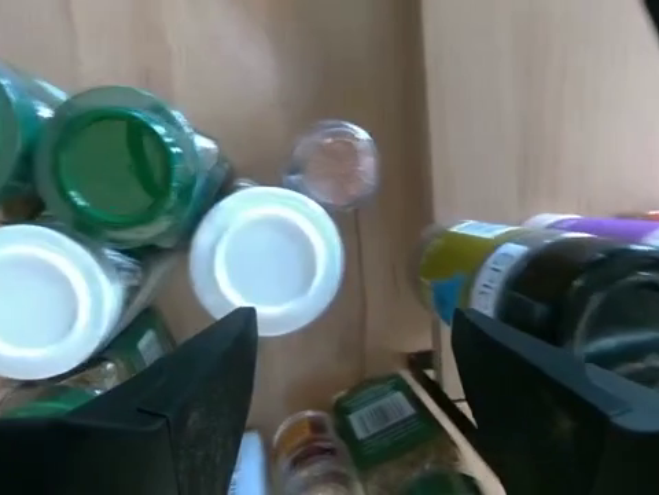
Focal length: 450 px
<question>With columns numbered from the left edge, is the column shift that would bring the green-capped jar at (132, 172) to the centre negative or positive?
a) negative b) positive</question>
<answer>b</answer>
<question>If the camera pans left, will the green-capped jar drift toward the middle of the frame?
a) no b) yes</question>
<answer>b</answer>
